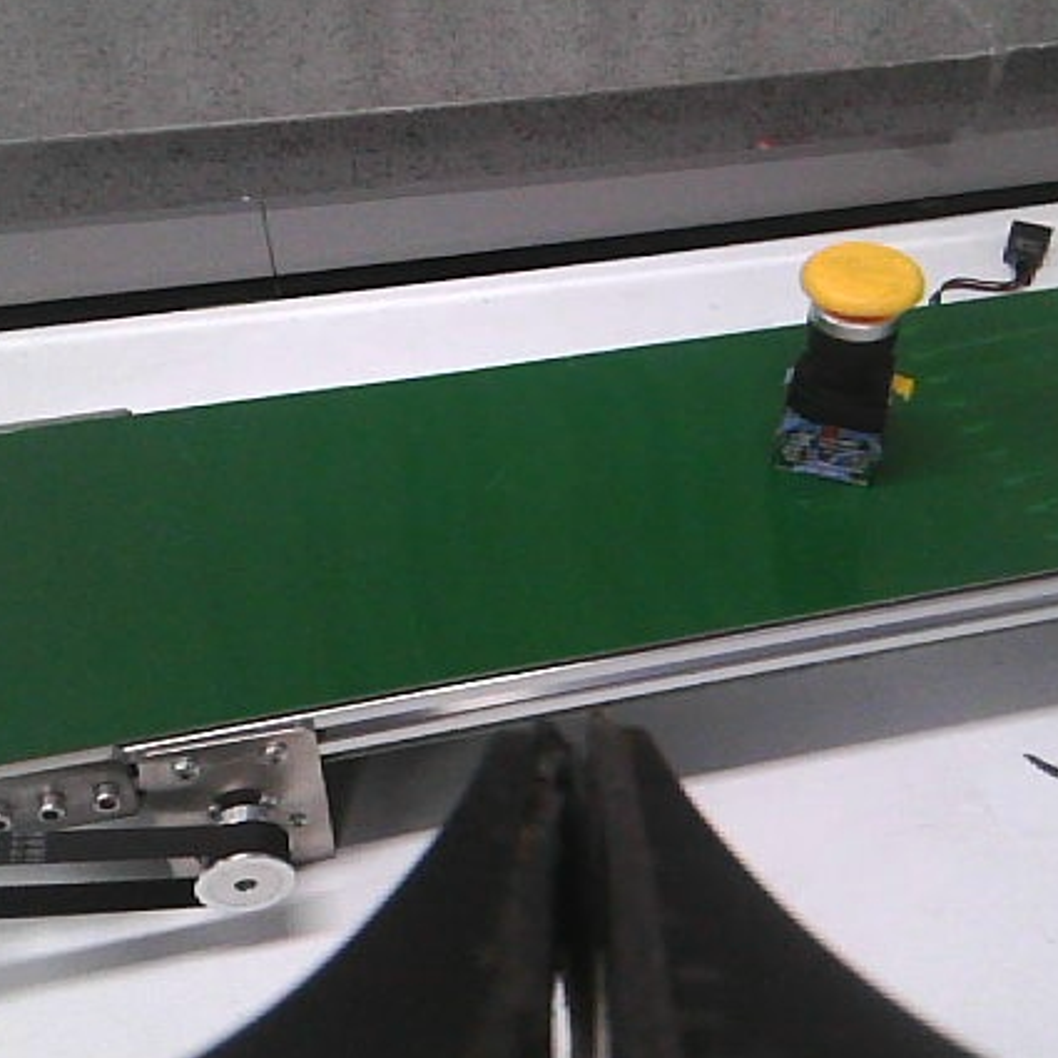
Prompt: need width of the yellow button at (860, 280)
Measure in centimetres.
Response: 3.6 cm

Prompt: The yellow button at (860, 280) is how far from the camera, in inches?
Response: 14.8 in

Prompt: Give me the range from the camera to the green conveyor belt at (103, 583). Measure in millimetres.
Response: 386 mm

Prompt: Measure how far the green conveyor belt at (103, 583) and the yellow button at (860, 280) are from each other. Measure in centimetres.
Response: 25.4 cm

